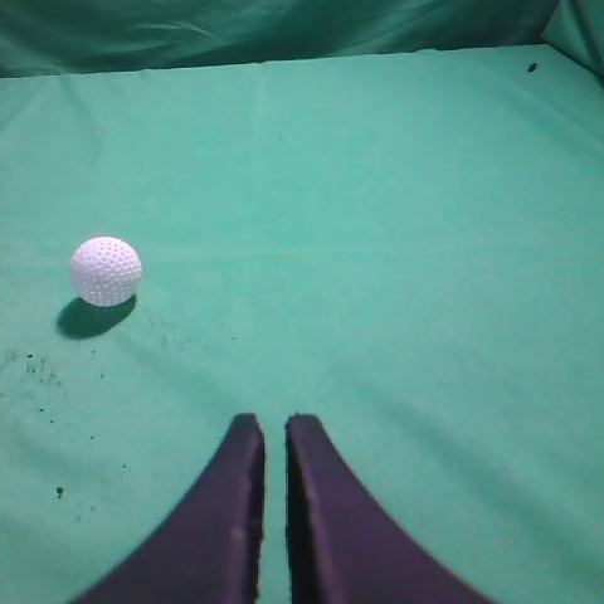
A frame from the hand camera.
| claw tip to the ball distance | 245 millimeters |
